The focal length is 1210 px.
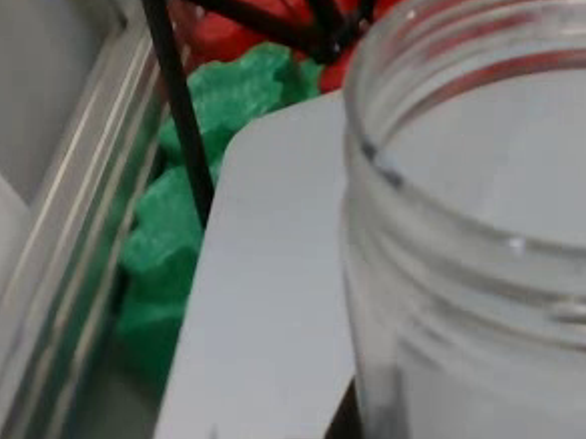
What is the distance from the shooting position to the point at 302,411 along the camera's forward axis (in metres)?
0.600

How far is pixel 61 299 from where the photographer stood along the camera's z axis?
817 millimetres

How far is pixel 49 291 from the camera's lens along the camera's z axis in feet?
2.679

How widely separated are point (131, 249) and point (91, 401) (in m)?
0.112

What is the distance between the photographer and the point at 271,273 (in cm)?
69.7

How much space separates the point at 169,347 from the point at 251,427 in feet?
0.967

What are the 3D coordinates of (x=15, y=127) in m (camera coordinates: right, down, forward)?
(-0.216, -0.072, 0.955)

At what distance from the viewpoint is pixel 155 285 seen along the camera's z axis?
0.872 m

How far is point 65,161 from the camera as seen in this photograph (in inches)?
37.06

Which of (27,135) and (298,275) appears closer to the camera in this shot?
(298,275)

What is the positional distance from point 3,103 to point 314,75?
249 mm

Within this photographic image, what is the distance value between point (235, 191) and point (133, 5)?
1.299 feet

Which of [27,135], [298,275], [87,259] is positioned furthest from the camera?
[27,135]

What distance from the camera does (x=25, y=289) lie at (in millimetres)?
828

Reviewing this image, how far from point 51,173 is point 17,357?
209mm

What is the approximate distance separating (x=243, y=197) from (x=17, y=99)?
28.6cm

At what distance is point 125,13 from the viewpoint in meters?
1.115

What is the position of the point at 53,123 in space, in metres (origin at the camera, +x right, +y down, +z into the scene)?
(-0.197, -0.080, 1.007)

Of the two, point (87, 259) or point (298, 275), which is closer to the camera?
point (298, 275)

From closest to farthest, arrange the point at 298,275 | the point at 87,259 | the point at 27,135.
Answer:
the point at 298,275 < the point at 87,259 < the point at 27,135

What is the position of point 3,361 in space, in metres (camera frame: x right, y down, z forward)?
(-0.182, 0.089, 0.772)

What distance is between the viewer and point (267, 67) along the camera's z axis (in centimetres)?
99.5
